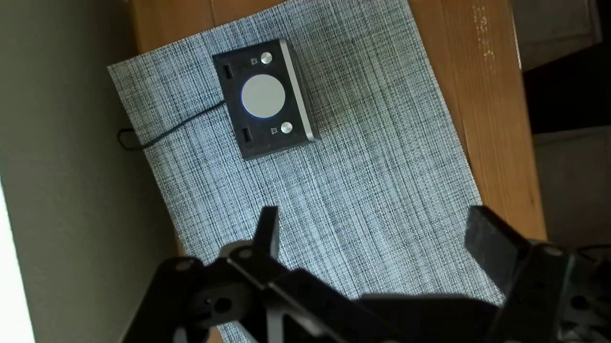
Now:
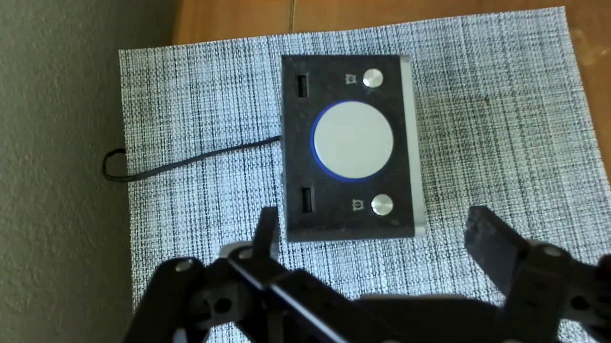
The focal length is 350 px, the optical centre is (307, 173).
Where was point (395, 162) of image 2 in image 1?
[288, 103]
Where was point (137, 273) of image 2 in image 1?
[167, 199]
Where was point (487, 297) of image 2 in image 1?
[371, 164]
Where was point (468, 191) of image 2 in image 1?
[351, 104]
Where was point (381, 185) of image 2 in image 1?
[283, 117]
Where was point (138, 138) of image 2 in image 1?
[140, 121]
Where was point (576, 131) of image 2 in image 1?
[412, 49]
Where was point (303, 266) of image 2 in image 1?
[262, 172]
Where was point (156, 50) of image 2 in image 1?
[131, 60]
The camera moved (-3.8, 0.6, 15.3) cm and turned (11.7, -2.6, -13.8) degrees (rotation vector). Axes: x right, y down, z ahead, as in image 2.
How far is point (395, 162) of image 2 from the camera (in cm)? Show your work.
Same point in image 1: (288, 103)
Lens distortion: small
With the camera's turn undone = (288, 103) rotated by (-11.7, 2.6, 13.8) degrees = (312, 174)
Parallax in x = 312 − 395 = -83 px
Pixels from centre = 312 − 307 = 5 px
Depth = (focal length × move right − pixels from centre × move ahead) ÷ parallax = (350 × (-3.8) − 5 × 15.3) ÷ (-83) = (-1330 − 76.5) ÷ (-83) = -1406.5 ÷ (-83) = 16.9 cm
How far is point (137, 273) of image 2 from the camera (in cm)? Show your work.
Same point in image 1: (167, 199)
Lens distortion: small
With the camera's turn undone = (167, 199) rotated by (-11.7, 2.6, 13.8) degrees = (171, 238)
Parallax in y = 238 − 273 = -35 px
Pixels from centre = 238 − 173 = 65 px
Depth = (focal length × move down − pixels from centre × move ahead) ÷ parallax = (350 × 0.6 − 65 × 15.3) ÷ (-35) = (210 − 994.5) ÷ (-35) = -784.5 ÷ (-35) = 22.4 cm
